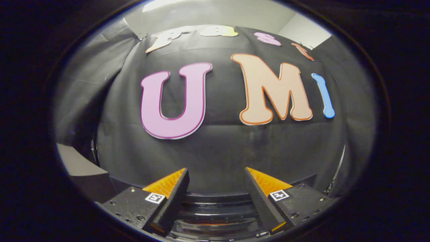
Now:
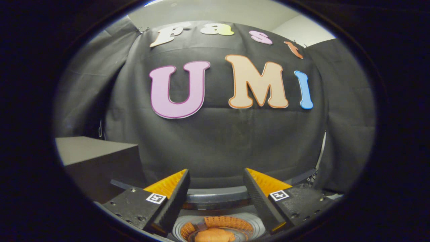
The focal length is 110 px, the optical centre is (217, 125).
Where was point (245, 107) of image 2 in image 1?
[263, 123]
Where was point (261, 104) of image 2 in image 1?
[283, 117]
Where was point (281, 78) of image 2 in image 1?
[301, 82]
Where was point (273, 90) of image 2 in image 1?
[294, 98]
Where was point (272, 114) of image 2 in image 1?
[296, 129]
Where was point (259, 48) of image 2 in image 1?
[269, 49]
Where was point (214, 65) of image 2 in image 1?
[218, 67]
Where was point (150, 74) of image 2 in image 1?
[142, 83]
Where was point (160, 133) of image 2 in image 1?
[152, 156]
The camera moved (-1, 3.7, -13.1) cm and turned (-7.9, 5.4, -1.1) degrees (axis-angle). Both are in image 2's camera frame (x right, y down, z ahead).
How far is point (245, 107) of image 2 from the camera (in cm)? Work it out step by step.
Same point in image 1: (263, 123)
Lens distortion: small
Without the rotation = (263, 123) rotated by (7.9, -5.4, 1.1) degrees = (252, 109)
Shift in x = 252 − 245 = 7 px, too small to triangulate
Depth ≈ 45.8 cm
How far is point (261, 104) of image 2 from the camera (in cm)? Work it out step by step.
Same point in image 1: (283, 117)
Lens distortion: too large to triangulate
Depth ≈ 46.5 cm
